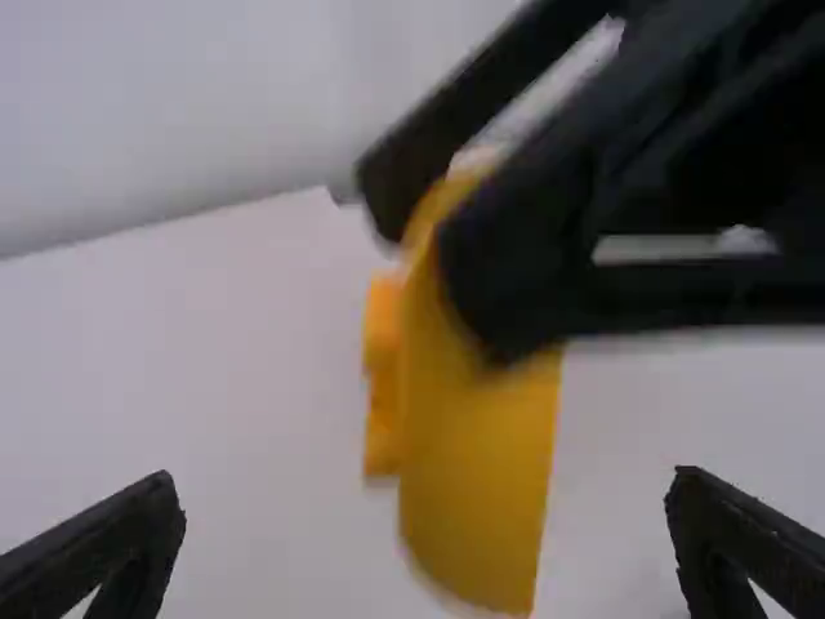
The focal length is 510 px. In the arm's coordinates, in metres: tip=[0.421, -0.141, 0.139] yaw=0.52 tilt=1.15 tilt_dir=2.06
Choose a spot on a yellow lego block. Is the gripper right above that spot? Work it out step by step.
Yellow lego block: at (477, 495)
Going straight down, the gripper lands at: (426, 497)
Offset right in the picture ≈ 0.004 m
Offset up in the picture ≈ -0.011 m
Picture right, in the arm's axes = (cos(yaw), sin(yaw)) = (cos(0.52), sin(0.52)) = (0.868, 0.497)
Picture up, in the arm's axes = (-sin(yaw), cos(yaw)) = (-0.497, 0.868)
Move = offset right * picture right + offset up * picture up = 0.004 * (0.868, 0.497) + (-0.011) * (-0.497, 0.868) = (0.009, -0.008) m
Goal = tip + move = (0.421, -0.141) + (0.009, -0.008) = (0.430, -0.149) m
Length of the move = sqrt(0.009^2 + (-0.008)^2) = 0.012 m
Lined up (within 0.02 m)? 0.012 < 0.02, so yes
